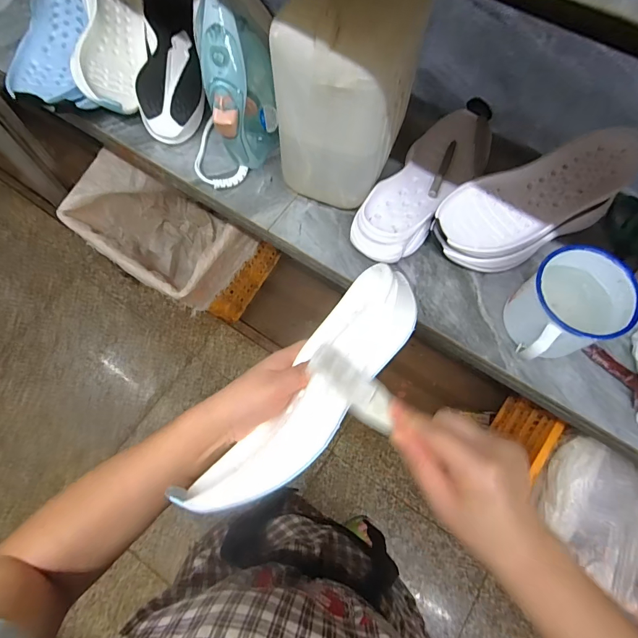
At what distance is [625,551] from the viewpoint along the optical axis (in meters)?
0.779

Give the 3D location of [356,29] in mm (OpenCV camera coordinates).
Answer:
(33, -256, 347)

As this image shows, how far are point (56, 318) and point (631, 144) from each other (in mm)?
1827

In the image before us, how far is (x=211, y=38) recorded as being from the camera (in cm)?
41.4

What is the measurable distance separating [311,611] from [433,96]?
724mm

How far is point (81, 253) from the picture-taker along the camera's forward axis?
1.641 m

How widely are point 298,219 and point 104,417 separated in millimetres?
1249

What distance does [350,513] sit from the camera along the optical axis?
1.266 meters

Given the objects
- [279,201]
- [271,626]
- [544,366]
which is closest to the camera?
[271,626]

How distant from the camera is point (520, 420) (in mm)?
1053

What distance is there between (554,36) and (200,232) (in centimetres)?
112.8

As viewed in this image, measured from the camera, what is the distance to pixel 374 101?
38.3 centimetres

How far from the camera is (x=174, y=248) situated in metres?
1.341

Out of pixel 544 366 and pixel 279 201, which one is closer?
pixel 544 366

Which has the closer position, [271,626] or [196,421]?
[271,626]

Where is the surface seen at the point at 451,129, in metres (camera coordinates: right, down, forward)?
(0.198, -0.282, 0.580)

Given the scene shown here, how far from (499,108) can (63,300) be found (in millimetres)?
1668

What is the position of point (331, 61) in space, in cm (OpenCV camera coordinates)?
(1.1, -23.7, 36.1)

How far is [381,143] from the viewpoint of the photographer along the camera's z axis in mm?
462

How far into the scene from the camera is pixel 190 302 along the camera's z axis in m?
1.096

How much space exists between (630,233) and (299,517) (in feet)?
1.985

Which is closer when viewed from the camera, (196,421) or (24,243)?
(196,421)

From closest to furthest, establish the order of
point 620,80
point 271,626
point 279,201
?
point 271,626 < point 279,201 < point 620,80
